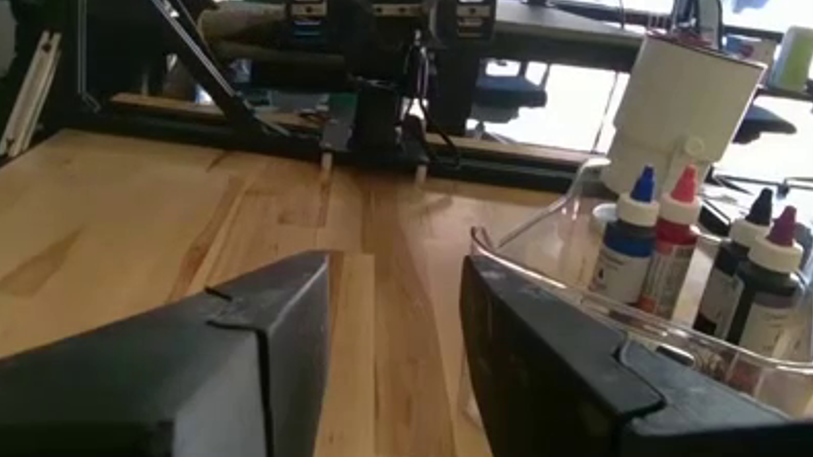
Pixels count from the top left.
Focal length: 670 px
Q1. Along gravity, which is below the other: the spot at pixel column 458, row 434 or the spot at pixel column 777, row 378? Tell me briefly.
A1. The spot at pixel column 458, row 434 is lower.

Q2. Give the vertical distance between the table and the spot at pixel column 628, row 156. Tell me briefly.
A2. It's 0.077 meters up.

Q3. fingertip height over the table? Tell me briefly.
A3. The tips are 0.202 meters up.

